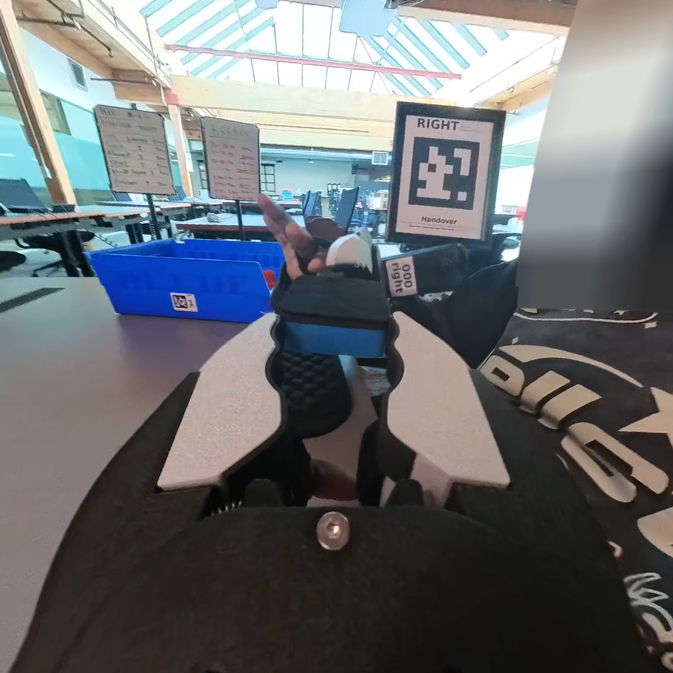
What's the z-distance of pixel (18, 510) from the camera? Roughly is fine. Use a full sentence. The camera sees pixel (18, 510) at a depth of 18 centimetres.
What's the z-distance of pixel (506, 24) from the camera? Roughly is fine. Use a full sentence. The camera sees pixel (506, 24) at a depth of 339 centimetres.
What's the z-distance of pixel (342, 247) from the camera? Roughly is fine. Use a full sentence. The camera sees pixel (342, 247) at a depth of 18 centimetres.
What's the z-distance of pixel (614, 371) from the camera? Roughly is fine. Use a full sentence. The camera sees pixel (614, 371) at a depth of 21 centimetres.
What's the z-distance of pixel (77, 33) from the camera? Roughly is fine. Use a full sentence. The camera sees pixel (77, 33) at a depth of 430 centimetres.
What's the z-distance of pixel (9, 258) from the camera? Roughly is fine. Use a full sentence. The camera sees pixel (9, 258) at a depth of 216 centimetres.
